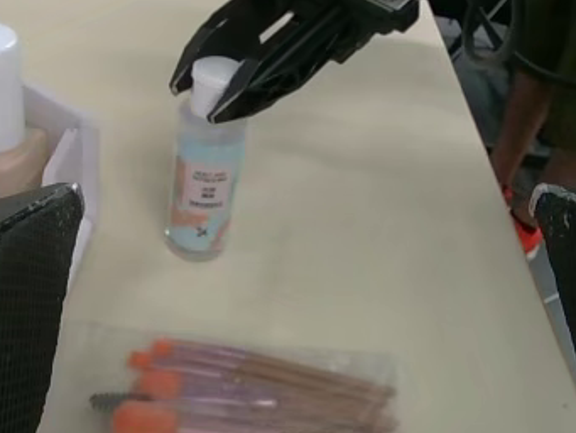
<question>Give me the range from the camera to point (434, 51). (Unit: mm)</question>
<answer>564 mm.</answer>
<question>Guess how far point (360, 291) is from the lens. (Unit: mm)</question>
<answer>330 mm.</answer>
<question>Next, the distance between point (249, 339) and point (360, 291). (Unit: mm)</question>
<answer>65 mm.</answer>
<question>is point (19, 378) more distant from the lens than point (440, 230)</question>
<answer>No.</answer>
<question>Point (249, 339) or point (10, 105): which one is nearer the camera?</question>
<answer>Point (10, 105).</answer>
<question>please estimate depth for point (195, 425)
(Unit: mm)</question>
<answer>254 mm.</answer>
